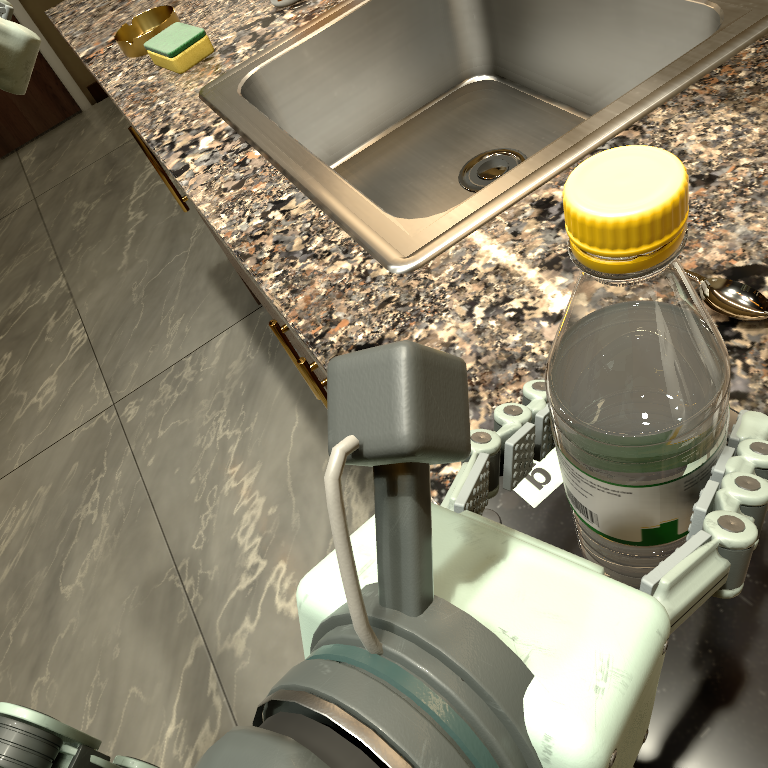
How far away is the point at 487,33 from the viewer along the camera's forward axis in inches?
38.06

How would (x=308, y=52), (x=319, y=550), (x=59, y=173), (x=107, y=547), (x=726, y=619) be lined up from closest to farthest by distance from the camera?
(x=726, y=619), (x=308, y=52), (x=319, y=550), (x=107, y=547), (x=59, y=173)

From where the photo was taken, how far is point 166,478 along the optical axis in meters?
1.747

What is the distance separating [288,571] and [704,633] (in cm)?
125.2

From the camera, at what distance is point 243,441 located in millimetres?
1741

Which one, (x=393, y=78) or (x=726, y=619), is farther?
(x=393, y=78)

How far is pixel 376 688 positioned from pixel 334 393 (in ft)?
0.200

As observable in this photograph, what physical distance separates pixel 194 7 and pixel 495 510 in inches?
42.58

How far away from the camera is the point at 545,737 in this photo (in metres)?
0.136

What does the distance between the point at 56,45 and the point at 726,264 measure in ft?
12.345

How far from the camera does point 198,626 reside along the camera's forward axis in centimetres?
145.2

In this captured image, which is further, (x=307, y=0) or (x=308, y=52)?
(x=307, y=0)

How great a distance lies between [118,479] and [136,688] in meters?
0.579

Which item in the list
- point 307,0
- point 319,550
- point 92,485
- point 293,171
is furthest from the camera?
point 92,485

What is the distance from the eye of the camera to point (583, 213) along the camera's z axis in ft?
0.566

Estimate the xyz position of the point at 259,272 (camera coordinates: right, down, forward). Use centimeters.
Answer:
(-11.1, -10.0, 60.3)

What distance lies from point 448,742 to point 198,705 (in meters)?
1.393

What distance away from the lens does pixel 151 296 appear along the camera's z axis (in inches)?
89.82

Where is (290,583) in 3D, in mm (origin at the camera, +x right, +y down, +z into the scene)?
(-200, 428, 1446)

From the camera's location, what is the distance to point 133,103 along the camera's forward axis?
3.088ft

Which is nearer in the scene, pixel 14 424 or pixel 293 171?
pixel 293 171

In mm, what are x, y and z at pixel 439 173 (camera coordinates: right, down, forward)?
(74, -282, 905)

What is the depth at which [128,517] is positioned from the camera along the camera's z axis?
1706 mm
